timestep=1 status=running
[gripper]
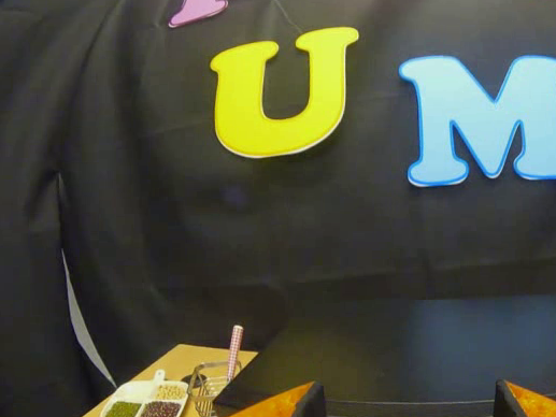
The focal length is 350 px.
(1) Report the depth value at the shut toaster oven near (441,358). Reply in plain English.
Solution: I'd estimate 8.8 in.
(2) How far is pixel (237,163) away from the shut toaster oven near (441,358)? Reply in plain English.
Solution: Looks like 22.6 in.
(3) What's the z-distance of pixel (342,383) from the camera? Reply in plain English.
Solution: Somewhere near 8.6 in.
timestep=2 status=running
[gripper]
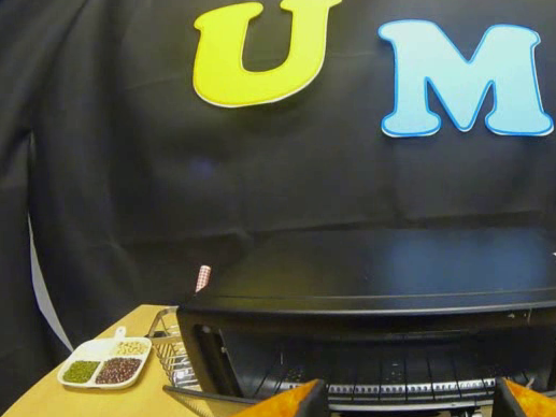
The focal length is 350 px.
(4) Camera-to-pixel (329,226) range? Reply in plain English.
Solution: Its depth is about 25.5 in.
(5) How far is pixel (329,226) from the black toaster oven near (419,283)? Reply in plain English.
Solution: Around 17.7 in, point to point.
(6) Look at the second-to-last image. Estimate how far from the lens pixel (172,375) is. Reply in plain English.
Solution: It's about 21.9 in away.
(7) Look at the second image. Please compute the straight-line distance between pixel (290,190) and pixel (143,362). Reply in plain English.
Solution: That's roughly 16.9 in.
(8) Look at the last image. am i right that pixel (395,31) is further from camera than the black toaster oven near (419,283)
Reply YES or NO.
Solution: YES
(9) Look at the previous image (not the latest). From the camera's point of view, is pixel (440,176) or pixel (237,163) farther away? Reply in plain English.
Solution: Pixel (237,163) is deeper.
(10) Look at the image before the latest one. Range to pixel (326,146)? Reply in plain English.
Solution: The camera is 25.2 in from pixel (326,146).
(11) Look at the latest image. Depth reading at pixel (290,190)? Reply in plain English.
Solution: That's 25.9 in.
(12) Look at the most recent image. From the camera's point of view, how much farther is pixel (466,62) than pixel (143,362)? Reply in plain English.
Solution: 6.2 in farther.
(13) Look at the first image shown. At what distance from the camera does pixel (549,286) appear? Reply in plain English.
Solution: Pixel (549,286) sits about 19.5 in away.
